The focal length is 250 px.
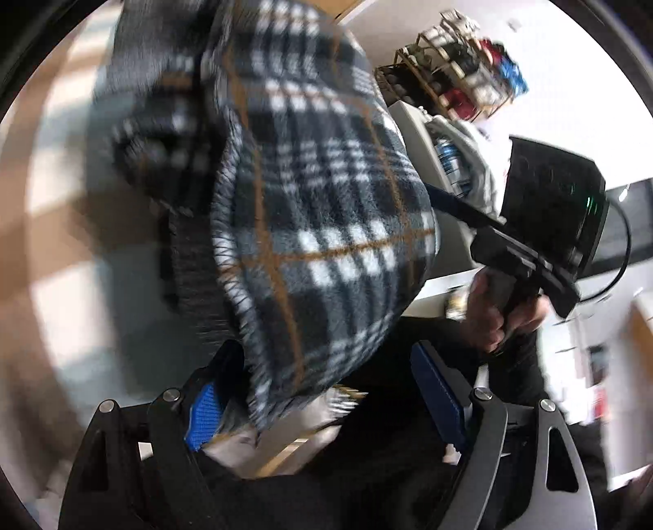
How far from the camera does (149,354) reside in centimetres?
13.3

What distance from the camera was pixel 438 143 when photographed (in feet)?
1.54

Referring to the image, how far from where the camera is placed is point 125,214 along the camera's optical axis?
0.443 ft

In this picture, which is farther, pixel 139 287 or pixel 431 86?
pixel 431 86

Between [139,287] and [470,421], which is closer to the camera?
[470,421]

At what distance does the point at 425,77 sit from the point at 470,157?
42.67 inches

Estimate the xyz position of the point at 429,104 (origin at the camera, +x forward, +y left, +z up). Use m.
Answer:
(1.094, -0.589, 0.983)

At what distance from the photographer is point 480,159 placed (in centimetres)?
43.9

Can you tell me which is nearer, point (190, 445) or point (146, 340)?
point (190, 445)

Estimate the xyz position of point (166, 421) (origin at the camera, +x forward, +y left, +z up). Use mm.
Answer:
(54, 48, -43)

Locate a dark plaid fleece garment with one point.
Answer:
(327, 228)

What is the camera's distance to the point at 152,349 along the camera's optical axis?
5.32 inches

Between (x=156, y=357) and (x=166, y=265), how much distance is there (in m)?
0.07

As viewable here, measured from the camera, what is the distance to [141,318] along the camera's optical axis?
0.13 m

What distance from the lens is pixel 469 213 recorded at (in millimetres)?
174

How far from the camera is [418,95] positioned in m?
1.11

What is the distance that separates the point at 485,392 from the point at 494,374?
0.22 m

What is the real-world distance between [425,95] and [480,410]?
158.9 cm

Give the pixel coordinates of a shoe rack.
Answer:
(457,78)
